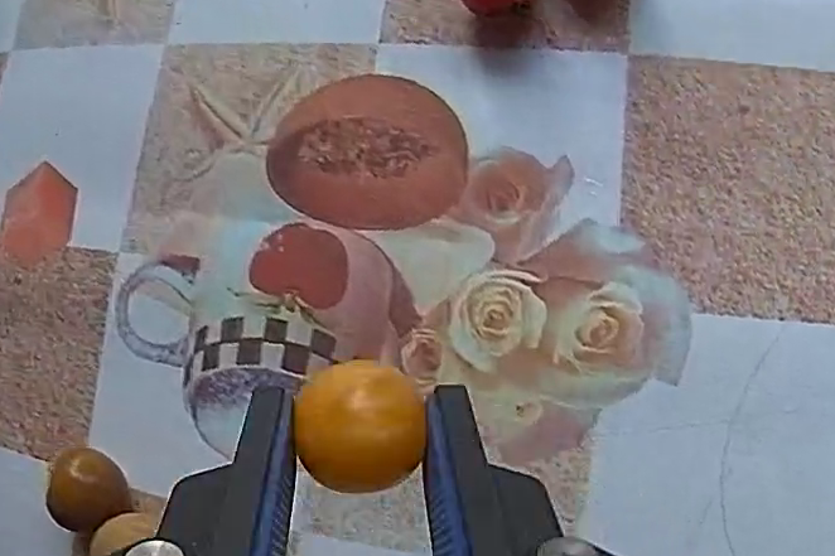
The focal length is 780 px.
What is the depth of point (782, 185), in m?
0.17
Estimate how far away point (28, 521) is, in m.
0.20
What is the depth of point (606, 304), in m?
0.17
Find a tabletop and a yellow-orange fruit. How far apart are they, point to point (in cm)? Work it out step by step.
Tabletop: pixel (753, 177), depth ~ 16.9 cm
Yellow-orange fruit: pixel (358, 424), depth ~ 11.2 cm
Offset across the image ~ 10.4 cm
Depth offset = 16.9 - 11.2 = 5.7 cm
Total distance = sqrt(offset across the image**2 + depth offset**2) = sqrt(10.4**2 + 5.7**2) = 11.9 cm
